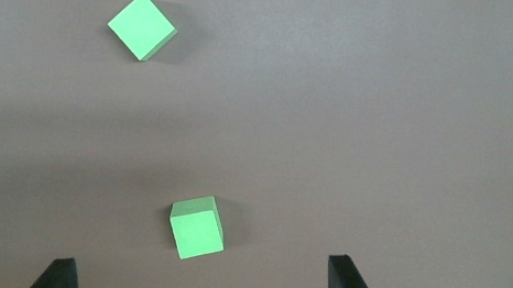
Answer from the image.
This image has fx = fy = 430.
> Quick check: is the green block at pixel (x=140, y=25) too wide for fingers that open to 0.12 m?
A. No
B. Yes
A.
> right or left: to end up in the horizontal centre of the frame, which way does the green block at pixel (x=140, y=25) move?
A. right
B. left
A.
